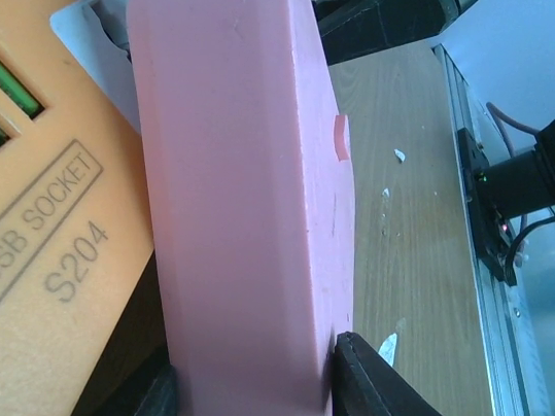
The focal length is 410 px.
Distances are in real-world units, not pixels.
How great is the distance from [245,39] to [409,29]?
80mm

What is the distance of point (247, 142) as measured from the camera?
2.82 inches

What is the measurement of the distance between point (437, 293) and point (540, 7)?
53.3 centimetres

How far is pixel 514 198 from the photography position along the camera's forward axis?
43.0 centimetres

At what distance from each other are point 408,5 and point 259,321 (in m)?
0.104

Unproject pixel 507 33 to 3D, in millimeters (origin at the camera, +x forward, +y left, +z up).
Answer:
(630, -348, 265)

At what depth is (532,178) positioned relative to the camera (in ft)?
1.366

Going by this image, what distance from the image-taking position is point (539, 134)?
42.7cm

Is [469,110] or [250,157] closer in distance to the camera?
[250,157]

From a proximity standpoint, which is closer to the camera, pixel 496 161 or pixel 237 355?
pixel 237 355

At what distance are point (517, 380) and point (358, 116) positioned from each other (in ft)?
0.861

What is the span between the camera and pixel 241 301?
0.246 ft

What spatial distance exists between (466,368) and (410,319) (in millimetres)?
76

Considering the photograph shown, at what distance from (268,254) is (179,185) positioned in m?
0.021

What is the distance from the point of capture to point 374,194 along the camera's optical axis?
0.271 metres

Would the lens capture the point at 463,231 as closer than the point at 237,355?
No

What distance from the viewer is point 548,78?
0.673 meters

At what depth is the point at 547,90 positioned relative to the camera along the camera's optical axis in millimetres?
688

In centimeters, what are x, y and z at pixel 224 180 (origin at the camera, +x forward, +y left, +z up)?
(7.3, 1.0, 0.5)

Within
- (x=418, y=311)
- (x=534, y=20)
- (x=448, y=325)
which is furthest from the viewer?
(x=534, y=20)

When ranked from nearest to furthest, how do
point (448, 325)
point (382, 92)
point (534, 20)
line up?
point (448, 325) → point (382, 92) → point (534, 20)

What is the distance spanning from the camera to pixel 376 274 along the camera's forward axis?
0.768 feet

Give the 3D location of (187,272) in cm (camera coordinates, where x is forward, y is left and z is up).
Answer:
(7.6, 1.7, -1.2)
